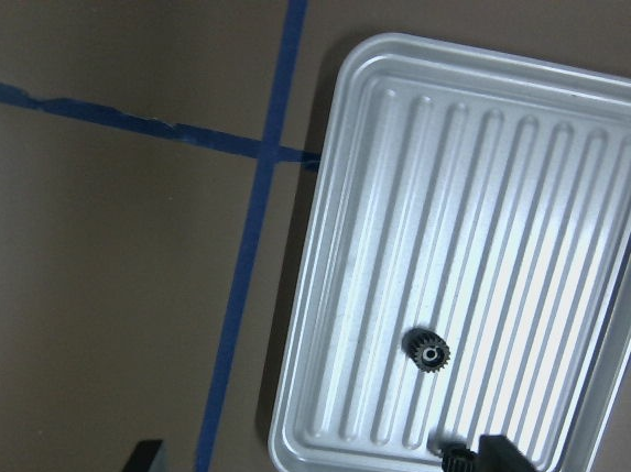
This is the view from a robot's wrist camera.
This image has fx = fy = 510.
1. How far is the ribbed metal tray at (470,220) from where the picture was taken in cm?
29.1 cm
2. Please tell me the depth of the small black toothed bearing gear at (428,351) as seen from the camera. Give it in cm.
30.3 cm
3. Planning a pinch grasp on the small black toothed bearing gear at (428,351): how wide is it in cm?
2.4 cm
